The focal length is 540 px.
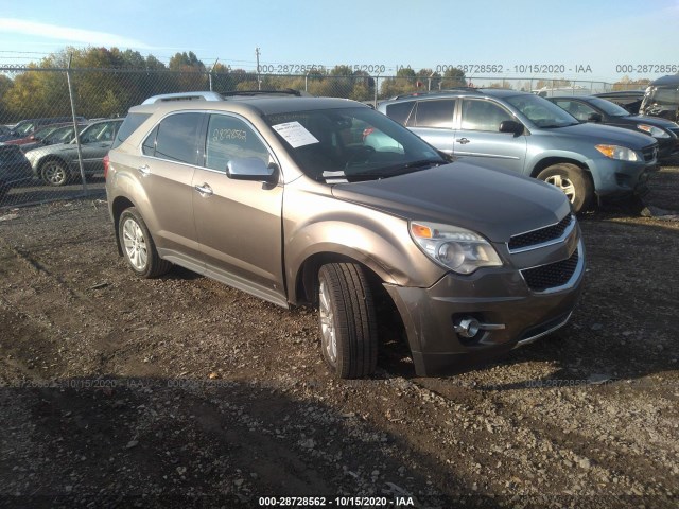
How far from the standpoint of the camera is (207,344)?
13.5ft

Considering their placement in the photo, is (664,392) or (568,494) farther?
(664,392)

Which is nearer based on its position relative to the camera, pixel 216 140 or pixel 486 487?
pixel 486 487

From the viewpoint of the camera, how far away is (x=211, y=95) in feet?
17.1

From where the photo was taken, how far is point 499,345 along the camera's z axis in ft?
9.93

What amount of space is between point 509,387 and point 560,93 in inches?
967

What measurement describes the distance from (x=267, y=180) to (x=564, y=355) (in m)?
2.35

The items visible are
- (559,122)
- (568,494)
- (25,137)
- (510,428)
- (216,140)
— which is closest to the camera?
(568,494)

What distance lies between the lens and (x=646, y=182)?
743cm

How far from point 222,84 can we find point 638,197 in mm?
10453

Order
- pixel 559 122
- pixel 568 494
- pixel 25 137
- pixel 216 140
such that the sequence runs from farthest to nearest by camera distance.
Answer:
pixel 25 137
pixel 559 122
pixel 216 140
pixel 568 494

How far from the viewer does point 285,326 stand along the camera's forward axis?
4.35 meters

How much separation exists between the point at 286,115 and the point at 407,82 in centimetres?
1617

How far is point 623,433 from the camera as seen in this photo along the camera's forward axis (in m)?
2.85

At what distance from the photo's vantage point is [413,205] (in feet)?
10.5

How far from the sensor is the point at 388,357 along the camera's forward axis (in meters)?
3.74

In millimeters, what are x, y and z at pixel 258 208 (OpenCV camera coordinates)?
(-578, -329, 3857)

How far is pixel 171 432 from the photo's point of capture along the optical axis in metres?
3.03

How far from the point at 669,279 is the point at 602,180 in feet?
7.83

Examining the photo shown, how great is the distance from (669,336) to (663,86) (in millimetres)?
13693

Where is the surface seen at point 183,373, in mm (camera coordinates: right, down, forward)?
(-1065, 812, 3684)

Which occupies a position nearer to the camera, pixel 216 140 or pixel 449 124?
pixel 216 140

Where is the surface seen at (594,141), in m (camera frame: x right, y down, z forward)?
(3.33, -1.48, 7.07)
